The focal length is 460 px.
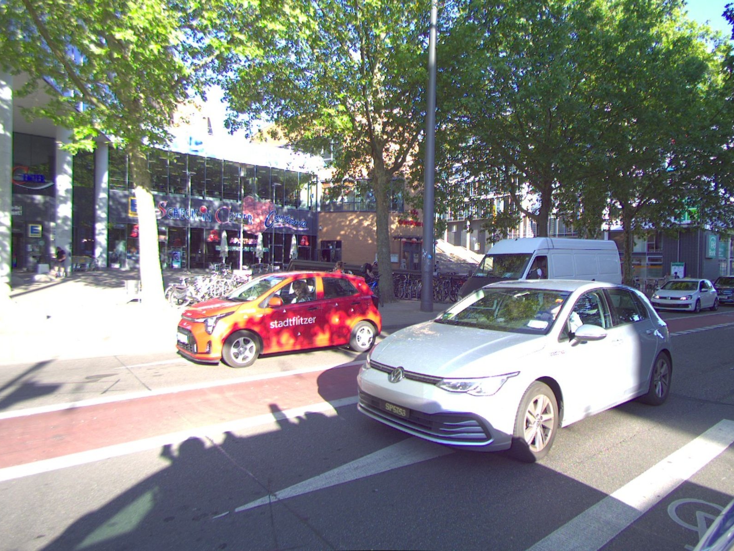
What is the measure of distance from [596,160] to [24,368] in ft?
78.3

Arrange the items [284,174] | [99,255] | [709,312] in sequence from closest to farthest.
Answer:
[709,312] < [99,255] < [284,174]

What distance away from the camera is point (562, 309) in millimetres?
4243

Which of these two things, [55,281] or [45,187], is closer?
[55,281]

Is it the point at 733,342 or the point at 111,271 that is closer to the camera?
the point at 733,342

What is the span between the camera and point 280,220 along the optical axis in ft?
145

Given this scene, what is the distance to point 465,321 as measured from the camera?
15.3ft

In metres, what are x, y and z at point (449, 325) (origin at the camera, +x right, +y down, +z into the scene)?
(0.83, 0.48, 4.54)

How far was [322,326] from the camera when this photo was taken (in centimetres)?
807

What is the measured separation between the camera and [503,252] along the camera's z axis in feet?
40.9

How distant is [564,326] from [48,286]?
79.2 ft

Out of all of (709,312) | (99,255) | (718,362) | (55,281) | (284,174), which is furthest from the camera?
(284,174)

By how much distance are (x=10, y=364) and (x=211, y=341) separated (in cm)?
303

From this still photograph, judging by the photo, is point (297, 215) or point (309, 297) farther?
point (297, 215)

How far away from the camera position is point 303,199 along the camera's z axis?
48056 millimetres

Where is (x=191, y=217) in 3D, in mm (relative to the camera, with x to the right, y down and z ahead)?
(-15042, -4816, 39677)

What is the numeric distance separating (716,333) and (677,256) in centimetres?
4943

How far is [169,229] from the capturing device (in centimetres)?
4546

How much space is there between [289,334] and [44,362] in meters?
3.75

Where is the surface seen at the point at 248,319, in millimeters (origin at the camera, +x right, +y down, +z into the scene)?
(-1849, 666, 7231)

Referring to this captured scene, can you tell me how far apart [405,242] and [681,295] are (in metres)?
34.8

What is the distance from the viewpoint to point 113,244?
121ft

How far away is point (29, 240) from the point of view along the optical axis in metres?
29.4
